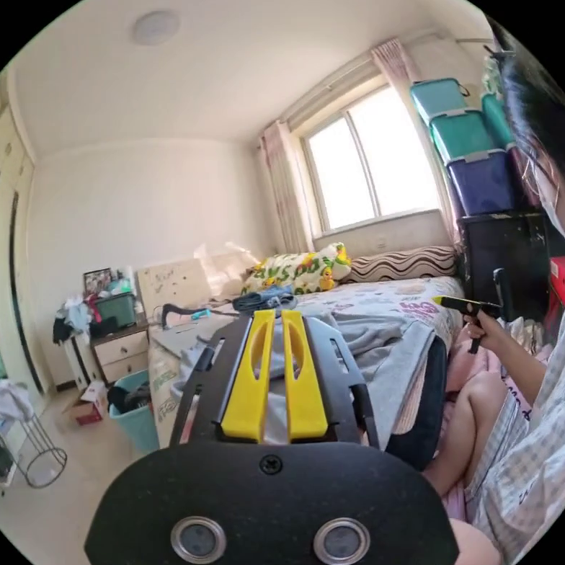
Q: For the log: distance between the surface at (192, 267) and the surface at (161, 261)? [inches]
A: 17.0
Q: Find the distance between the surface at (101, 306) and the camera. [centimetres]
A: 159.1
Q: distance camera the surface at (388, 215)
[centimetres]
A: 208.5
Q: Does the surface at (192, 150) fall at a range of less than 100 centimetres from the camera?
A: no
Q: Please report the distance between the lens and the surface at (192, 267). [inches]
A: 103.1
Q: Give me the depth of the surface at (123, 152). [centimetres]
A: 199.7
